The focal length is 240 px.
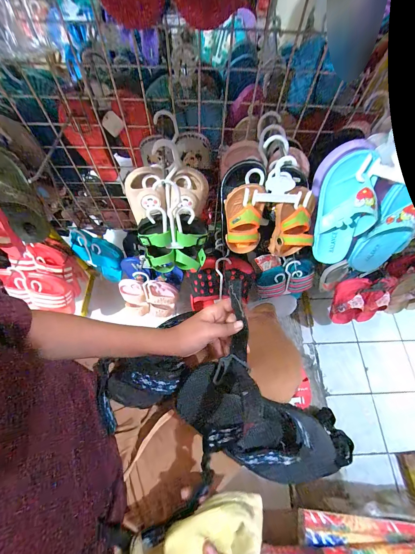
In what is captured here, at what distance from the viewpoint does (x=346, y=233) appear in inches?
16.59

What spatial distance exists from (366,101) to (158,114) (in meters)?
0.389

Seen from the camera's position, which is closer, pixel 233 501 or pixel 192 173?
pixel 233 501

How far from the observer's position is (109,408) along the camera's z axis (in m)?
0.359

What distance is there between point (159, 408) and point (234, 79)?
1.956 feet

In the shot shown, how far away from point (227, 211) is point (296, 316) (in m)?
0.773

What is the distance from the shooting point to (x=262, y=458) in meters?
0.319

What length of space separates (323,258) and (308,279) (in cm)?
39.3

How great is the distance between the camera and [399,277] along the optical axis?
788 millimetres

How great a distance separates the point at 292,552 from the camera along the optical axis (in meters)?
0.473

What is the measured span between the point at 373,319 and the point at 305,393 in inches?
19.76

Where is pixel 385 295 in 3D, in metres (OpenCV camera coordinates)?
(0.576, 0.060, 0.772)

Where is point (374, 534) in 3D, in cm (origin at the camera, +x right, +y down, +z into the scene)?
(34.9, 53.8, 49.9)

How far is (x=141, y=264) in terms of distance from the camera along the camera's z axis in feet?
2.523

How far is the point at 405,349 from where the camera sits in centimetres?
105.4

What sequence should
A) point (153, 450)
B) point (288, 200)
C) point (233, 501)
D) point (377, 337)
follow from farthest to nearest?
point (377, 337) > point (288, 200) > point (153, 450) > point (233, 501)

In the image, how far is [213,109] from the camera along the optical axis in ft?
1.573

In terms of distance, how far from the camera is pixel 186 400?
325mm

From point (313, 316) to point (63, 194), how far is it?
1.067m

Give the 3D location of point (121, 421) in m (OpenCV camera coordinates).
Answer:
(-0.132, 0.223, 0.369)

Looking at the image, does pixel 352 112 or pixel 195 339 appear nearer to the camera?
pixel 195 339

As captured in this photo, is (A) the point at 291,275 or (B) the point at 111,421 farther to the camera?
(A) the point at 291,275

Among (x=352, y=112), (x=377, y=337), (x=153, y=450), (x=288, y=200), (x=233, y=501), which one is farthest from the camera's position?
(x=377, y=337)
